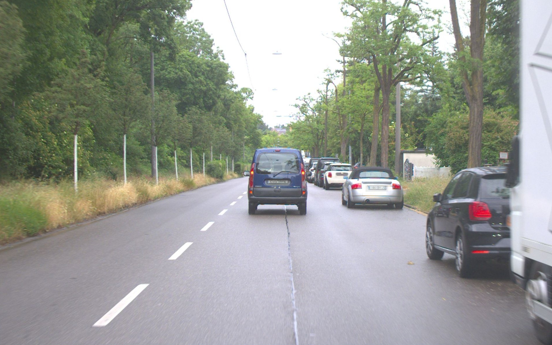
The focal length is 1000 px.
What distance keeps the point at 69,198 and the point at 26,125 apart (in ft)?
72.7

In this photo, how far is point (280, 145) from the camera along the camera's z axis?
2667cm

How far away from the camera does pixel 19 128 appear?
144 feet

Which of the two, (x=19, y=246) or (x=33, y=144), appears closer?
(x=19, y=246)

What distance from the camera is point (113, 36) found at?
7691cm

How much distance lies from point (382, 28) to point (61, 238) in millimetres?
32762

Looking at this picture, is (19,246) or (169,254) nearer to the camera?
(169,254)

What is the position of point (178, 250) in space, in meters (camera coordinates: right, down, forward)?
(-1.60, 1.27, 16.38)

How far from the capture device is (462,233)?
43.2ft

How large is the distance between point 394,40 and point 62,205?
2818cm

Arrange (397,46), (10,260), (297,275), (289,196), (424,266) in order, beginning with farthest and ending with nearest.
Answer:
(397,46) → (289,196) → (10,260) → (424,266) → (297,275)

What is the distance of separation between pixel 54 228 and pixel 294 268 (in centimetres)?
876

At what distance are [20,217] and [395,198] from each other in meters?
14.5

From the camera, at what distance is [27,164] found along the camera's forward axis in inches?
1736

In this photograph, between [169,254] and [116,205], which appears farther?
[116,205]

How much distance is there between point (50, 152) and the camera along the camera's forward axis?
158 ft

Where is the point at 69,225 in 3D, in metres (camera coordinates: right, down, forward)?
(-4.72, 1.20, 22.75)

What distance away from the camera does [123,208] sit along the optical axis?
2999 centimetres

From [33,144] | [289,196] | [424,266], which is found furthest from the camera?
[33,144]

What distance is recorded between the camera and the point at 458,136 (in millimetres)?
49883

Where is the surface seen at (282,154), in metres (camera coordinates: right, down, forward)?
(0.17, -0.47, 26.43)

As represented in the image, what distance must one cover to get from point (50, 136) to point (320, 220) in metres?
27.0

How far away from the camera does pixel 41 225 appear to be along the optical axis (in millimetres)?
20248
